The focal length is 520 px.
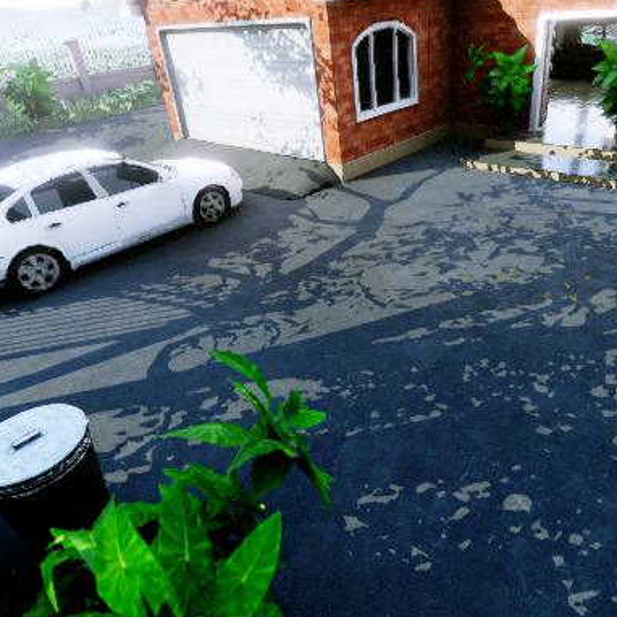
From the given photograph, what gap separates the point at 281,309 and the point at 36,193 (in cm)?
472

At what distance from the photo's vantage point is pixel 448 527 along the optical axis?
3.44 meters

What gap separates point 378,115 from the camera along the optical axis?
10.2 m

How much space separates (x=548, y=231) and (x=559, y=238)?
25 centimetres

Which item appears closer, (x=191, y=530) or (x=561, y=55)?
(x=191, y=530)

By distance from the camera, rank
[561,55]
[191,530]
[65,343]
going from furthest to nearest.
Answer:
1. [561,55]
2. [65,343]
3. [191,530]

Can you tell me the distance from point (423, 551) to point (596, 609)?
102cm

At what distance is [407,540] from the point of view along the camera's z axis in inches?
134

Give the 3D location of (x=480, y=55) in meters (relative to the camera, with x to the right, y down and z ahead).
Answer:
(3.41, -4.98, 9.74)

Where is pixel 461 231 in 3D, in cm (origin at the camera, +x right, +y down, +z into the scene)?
(228, -114, 745)

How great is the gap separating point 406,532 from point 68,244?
19.5 ft

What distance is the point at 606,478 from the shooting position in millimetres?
3552

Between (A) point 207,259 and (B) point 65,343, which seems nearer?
(B) point 65,343

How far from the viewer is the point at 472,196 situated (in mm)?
8634

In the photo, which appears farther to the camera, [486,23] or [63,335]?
[486,23]

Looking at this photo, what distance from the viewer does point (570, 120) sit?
11.0 metres

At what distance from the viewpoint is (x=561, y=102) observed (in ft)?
41.6

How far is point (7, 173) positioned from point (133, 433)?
190 inches

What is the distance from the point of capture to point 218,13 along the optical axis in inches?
414

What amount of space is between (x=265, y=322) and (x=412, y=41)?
7495mm

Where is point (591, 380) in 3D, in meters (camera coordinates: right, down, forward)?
(2.55, 0.64, 4.42)

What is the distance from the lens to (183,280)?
7.18 m

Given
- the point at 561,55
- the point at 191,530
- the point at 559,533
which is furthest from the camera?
the point at 561,55
